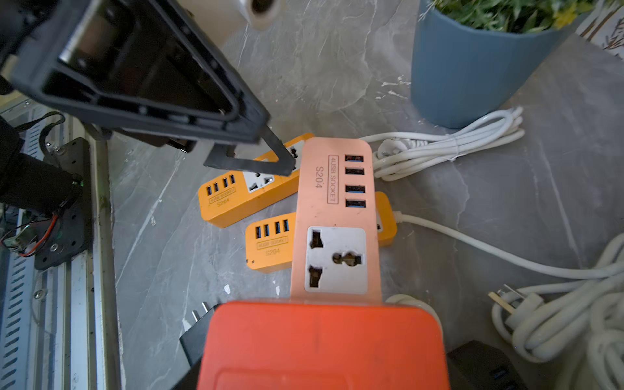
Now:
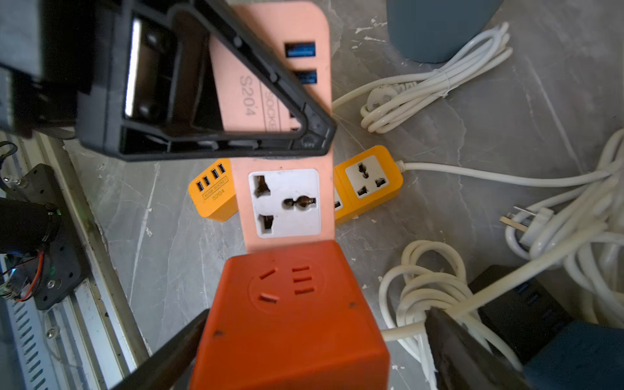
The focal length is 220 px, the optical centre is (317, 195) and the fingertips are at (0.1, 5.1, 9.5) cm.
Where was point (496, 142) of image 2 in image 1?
[496, 214]
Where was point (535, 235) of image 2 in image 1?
[521, 319]
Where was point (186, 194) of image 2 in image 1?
[195, 195]
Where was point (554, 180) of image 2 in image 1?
[550, 268]
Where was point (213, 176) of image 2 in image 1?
[223, 184]
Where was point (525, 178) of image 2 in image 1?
[520, 258]
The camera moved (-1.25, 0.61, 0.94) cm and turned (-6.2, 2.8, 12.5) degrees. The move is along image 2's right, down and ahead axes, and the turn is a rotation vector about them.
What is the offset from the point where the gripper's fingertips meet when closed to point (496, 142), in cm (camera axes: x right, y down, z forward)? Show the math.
In image 1: (496, 214)
Lens distortion: small
Without the rotation = (496, 214) rotated by (6.2, -2.8, -12.5) degrees = (477, 153)
Parallax in x = 477 - 496 = -19 px
Pixels from centre = 477 - 317 = 160 px
Depth = (focal length * move right - pixels from centre * move ahead) / parallax = (220 * (-1.25) - 160 * 0.94) / (-19) = (-275 - 150.4) / (-19) = -425.4 / (-19) = 22.4 cm
Right of the camera: about 18.3 cm
Down from the camera: about -5.1 cm
Offset = (right, down, depth) - fingertips = (18.3, -5.1, 22.4) - (0.1, 5.1, 9.5) = (18.2, -10.2, 12.9) cm
Would the fingertips close on that exact spot? no
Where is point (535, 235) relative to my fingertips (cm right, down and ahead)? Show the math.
In image 1: (521, 319)
Lens distortion: small
Without the rotation = (521, 319) rotated by (6.2, -2.8, -12.5) degrees = (512, 244)
Parallax in x = 512 - 535 = -23 px
Pixels from centre = 512 - 317 = 195 px
Depth = (focal length * move right - pixels from centre * move ahead) / parallax = (220 * (-1.25) - 195 * 0.94) / (-23) = (-275 - 183.3) / (-23) = -458.3 / (-23) = 19.9 cm
Right of the camera: about 19.8 cm
Down from the camera: about 3.4 cm
Offset = (right, down, depth) - fingertips = (19.8, 3.4, 19.9) - (0.1, 5.1, 9.5) = (19.7, -1.7, 10.4) cm
Would the fingertips close on that exact spot? no
